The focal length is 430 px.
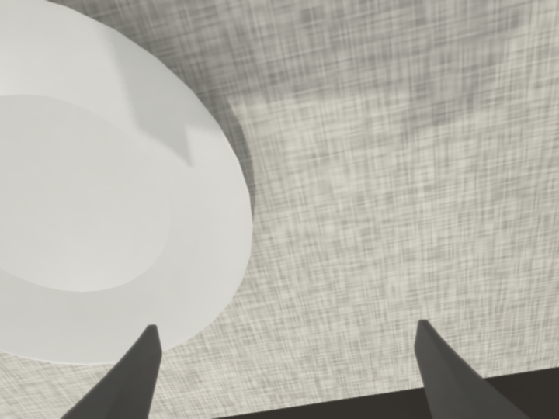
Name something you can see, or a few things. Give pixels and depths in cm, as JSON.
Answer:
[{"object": "plate", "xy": [108, 194], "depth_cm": 22.2}]

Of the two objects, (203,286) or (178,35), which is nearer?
(178,35)

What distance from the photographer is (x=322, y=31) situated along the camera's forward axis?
187 millimetres

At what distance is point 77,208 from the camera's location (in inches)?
8.91

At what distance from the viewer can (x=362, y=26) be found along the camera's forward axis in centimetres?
18.6

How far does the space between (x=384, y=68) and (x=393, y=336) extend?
177 millimetres

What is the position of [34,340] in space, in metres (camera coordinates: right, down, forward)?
(-0.148, 0.079, 0.259)

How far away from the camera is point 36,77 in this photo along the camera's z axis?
0.188 meters

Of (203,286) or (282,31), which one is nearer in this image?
(282,31)

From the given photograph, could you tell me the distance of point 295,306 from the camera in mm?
271

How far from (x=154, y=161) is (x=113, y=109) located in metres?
0.031

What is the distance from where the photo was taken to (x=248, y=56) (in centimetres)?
19.2

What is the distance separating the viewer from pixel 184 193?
0.218 m

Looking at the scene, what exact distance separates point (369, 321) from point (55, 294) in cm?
19.6

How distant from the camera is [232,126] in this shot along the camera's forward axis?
0.208 meters

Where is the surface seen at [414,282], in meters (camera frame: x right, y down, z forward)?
(0.083, 0.045, 0.262)

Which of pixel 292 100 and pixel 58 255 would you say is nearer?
pixel 292 100
